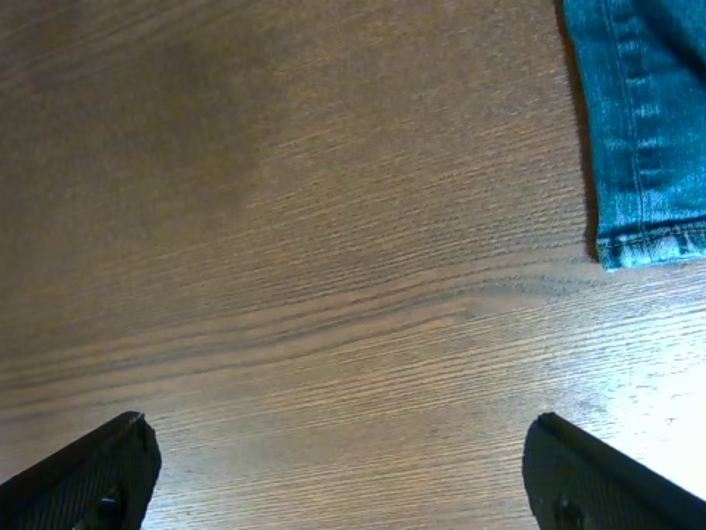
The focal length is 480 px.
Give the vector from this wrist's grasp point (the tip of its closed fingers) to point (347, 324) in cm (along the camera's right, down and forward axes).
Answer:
(0.0, -0.5, 14.6)

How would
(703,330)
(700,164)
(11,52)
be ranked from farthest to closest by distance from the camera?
(11,52), (703,330), (700,164)

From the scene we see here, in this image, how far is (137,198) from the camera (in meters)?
0.246

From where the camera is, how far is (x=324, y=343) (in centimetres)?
24.4

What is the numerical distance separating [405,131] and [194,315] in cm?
14.3

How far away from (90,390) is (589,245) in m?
0.275

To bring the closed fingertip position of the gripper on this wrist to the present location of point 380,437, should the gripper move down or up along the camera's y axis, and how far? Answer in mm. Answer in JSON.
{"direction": "down", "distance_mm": 55}

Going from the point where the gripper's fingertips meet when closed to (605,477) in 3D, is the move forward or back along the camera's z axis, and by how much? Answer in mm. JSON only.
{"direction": "back", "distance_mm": 25}

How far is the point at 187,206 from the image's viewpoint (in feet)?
0.798

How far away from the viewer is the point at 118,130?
0.795 ft

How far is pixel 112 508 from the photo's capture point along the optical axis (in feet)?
0.262

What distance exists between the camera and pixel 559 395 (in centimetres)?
23.2

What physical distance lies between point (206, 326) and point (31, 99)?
15.3cm

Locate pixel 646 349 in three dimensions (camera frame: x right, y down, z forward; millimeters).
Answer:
(135, 39, 223)

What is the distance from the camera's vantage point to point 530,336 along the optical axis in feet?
0.752

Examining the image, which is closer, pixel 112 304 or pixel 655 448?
pixel 655 448

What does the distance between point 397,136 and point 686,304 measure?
15.1cm

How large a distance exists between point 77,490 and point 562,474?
7.7 cm

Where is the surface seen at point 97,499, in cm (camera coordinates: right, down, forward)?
(-4.1, 3.7, 7.4)

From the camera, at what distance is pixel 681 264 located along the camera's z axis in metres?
0.215

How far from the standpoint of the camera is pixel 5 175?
0.841 ft

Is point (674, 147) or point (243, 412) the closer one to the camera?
point (674, 147)

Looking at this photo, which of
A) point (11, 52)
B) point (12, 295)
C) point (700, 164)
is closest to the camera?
point (700, 164)

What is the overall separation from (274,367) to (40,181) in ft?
0.534

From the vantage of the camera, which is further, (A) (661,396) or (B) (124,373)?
(B) (124,373)

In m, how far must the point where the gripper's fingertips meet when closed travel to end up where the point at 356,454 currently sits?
0.170

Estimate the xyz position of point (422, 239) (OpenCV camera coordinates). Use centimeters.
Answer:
(3.3, -1.2, 22.9)
